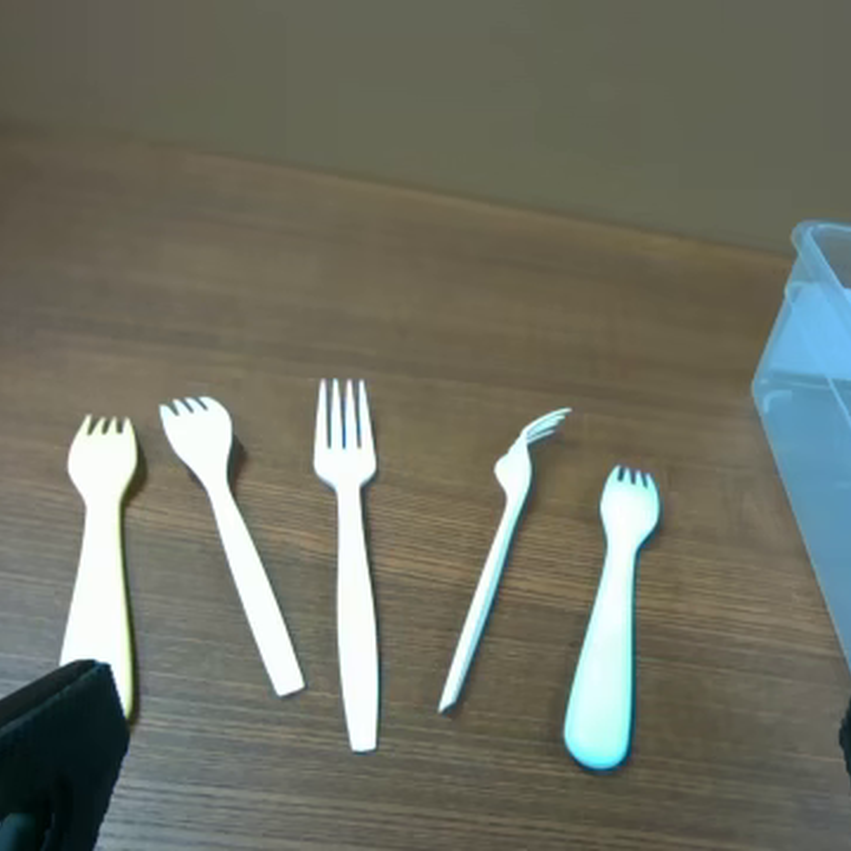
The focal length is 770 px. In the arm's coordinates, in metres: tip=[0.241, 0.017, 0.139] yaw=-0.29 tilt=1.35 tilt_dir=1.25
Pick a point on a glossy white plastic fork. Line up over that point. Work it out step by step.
Glossy white plastic fork: at (596, 724)
Going straight down, the gripper lands: below the picture
Error right in the picture ≈ 0.060 m
Error up in the picture ≈ 0.086 m
Picture right, in the arm's axes = (cos(yaw), sin(yaw)) = (cos(-0.29), sin(-0.29)) = (0.958, -0.286)
Picture up, in the arm's axes = (-sin(yaw), cos(yaw)) = (0.286, 0.958)
Move = error right × picture right + error up × picture up = 0.060 × (0.958, -0.286) + 0.086 × (0.286, 0.958) = (0.082, 0.065) m
Goal = tip + move = (0.241, 0.017) + (0.082, 0.065) = (0.323, 0.082) m
Length of the move = √(0.082² + 0.065²) = 0.105 m
Lined up to begin with (within 0.02 m)? 0.105 ≥ 0.02, so no
